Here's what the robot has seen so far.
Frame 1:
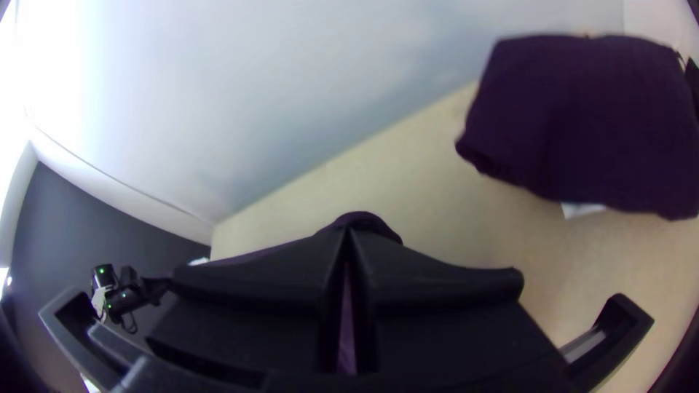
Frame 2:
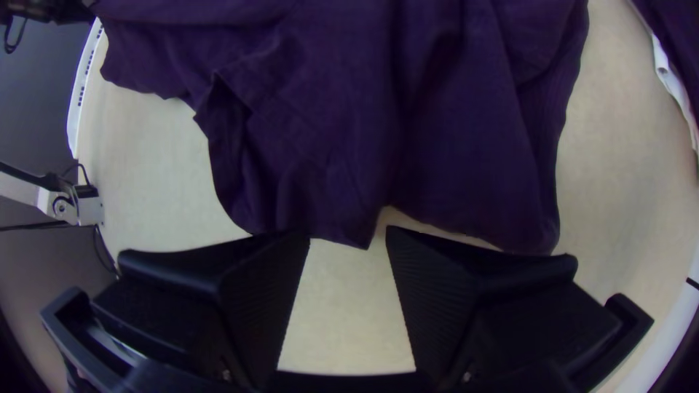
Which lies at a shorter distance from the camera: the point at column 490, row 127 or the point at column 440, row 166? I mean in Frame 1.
The point at column 490, row 127.

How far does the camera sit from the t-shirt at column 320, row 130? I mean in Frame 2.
4.7 inches.

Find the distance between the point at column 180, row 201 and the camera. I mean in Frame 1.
38.2 inches.

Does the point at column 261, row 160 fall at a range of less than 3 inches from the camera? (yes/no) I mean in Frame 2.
No.

